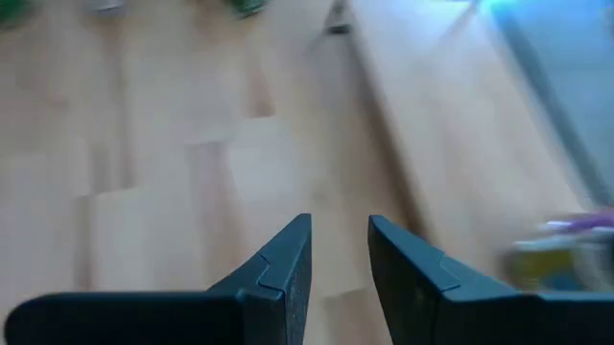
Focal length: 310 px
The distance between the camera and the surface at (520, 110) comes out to 34.7cm.
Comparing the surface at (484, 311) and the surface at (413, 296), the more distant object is the surface at (413, 296).
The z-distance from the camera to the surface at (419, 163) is 28.6cm.
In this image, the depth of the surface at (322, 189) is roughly 30.1cm.
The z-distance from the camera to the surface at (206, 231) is 26.1cm.
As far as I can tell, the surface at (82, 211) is 24.1cm from the camera.
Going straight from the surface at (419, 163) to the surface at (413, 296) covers 23.3cm.
